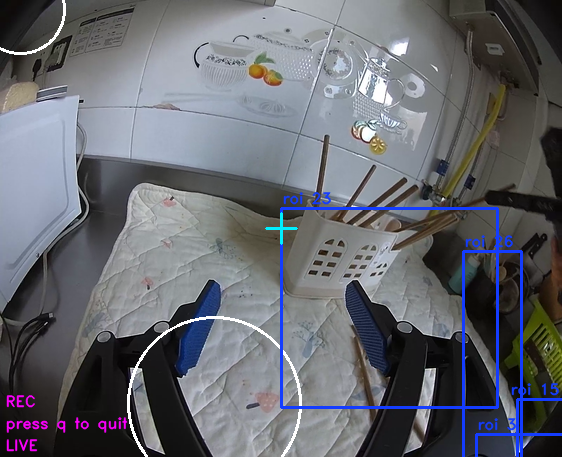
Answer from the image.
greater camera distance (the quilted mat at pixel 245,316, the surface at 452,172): The surface at 452,172
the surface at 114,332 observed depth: 0.176 m
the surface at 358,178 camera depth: 0.456 m
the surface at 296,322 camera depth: 0.289 m
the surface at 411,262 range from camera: 0.554 m
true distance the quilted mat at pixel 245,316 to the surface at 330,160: 0.335 m
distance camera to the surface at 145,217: 0.365 m
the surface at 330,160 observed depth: 0.425 m
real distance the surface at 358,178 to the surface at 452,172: 0.337 m
